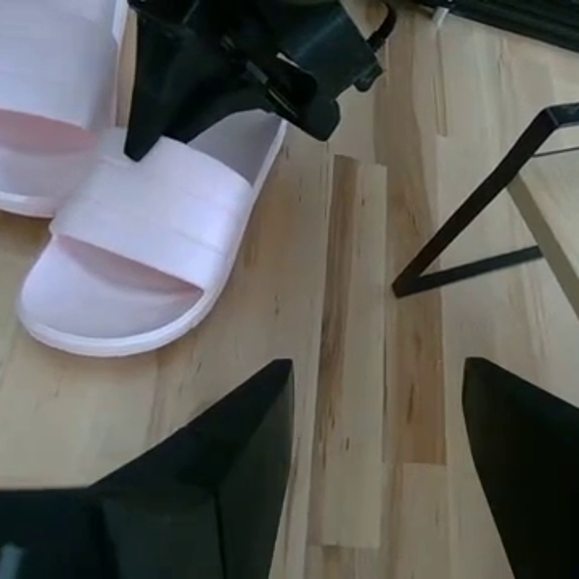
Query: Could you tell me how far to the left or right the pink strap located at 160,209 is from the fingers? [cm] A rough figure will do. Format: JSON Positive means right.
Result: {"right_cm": -11}
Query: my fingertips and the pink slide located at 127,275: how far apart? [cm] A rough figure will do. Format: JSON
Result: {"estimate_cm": 24}
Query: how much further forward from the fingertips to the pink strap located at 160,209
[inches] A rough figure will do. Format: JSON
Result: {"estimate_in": 8}
